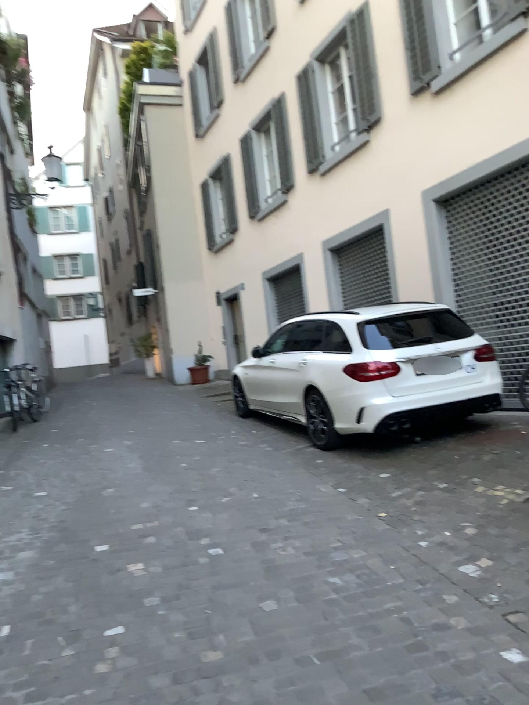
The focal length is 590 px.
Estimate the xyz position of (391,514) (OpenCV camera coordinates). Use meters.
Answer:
(0.87, 1.16, 3.99)

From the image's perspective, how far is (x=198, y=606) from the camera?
2.92 m

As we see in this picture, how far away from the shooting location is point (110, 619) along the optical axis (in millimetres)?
2852

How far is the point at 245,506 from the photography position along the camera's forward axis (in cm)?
441

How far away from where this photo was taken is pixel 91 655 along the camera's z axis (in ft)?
8.40

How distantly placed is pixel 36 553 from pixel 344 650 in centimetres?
224

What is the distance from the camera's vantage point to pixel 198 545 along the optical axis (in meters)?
3.70

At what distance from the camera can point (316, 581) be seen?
3.09m

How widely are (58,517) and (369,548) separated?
240 cm

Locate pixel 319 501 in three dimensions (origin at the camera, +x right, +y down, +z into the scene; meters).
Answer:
(0.42, 1.17, 4.41)

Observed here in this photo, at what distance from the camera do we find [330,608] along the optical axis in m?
2.78

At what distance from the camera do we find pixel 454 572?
307 cm

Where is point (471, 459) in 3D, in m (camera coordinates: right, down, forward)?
(1.69, 0.93, 4.77)

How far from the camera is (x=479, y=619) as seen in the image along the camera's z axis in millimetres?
2602
